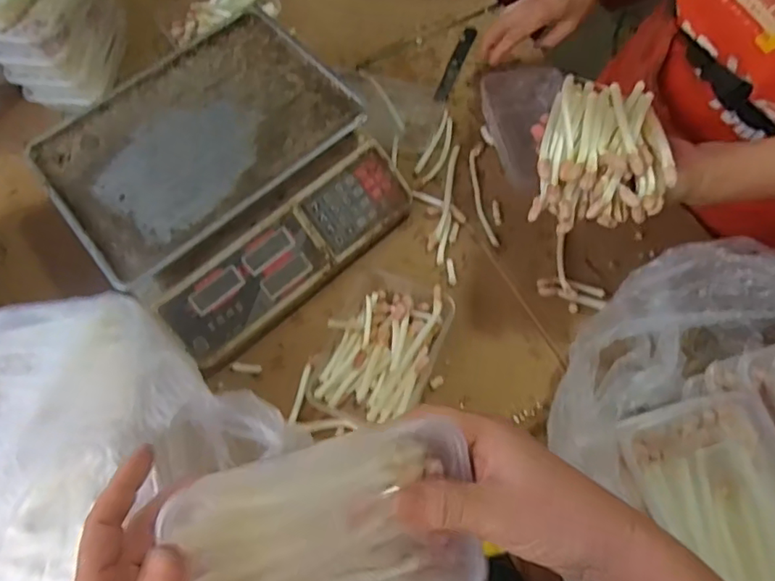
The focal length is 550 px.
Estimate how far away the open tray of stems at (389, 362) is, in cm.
60.9
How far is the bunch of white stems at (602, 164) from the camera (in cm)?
51.9
